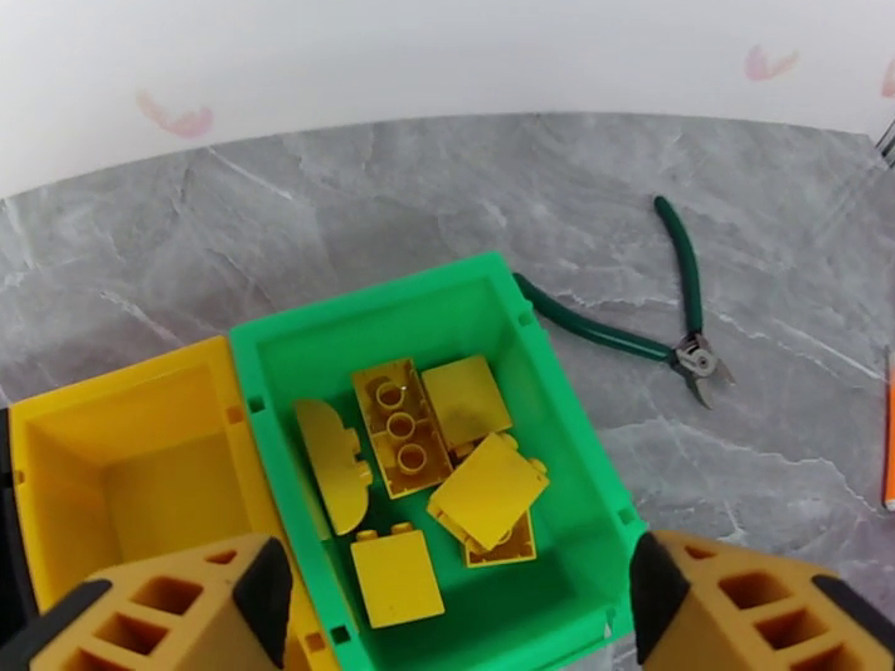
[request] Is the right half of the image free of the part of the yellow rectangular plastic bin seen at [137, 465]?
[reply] yes
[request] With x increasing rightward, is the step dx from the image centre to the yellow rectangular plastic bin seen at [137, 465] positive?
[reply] no
